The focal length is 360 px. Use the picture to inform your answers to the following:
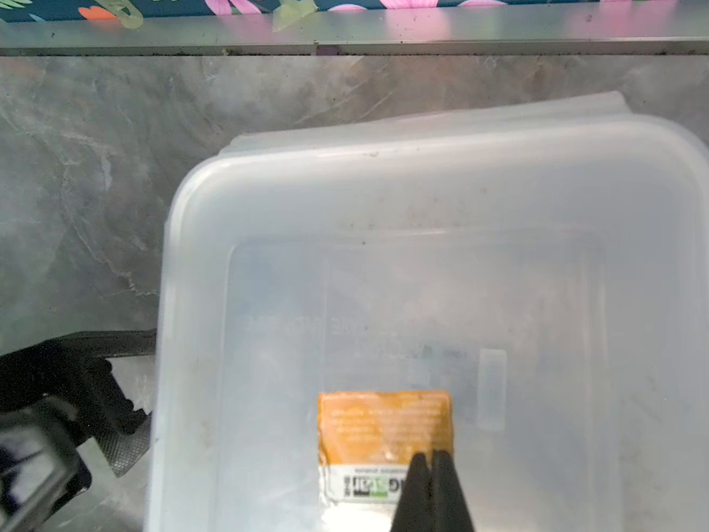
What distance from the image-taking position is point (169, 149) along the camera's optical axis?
250 mm

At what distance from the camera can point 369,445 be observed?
0.306ft

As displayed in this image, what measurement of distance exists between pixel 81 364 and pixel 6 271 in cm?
17.4

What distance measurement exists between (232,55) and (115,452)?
0.211 meters

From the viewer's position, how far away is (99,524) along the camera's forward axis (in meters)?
0.241

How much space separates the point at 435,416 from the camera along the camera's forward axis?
0.090 meters

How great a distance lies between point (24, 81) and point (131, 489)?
10.96 inches

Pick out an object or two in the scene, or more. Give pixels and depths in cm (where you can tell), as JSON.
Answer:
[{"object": "square box", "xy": [613, 289]}, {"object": "back wall rail", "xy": [392, 28], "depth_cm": 20.6}]

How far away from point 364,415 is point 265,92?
19.6 centimetres

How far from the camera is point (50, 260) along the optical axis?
0.278 meters

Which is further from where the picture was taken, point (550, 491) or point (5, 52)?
point (5, 52)

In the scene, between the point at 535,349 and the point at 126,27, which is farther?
the point at 126,27

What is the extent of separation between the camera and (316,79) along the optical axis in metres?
0.216

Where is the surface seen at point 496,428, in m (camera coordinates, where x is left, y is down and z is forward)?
(-0.065, 0.069, 0.154)

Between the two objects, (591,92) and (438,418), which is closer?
(438,418)

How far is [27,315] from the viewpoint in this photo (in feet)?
0.921

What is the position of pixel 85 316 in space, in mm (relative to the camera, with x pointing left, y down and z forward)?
(164, 30, 261)

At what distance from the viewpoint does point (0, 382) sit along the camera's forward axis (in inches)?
6.62
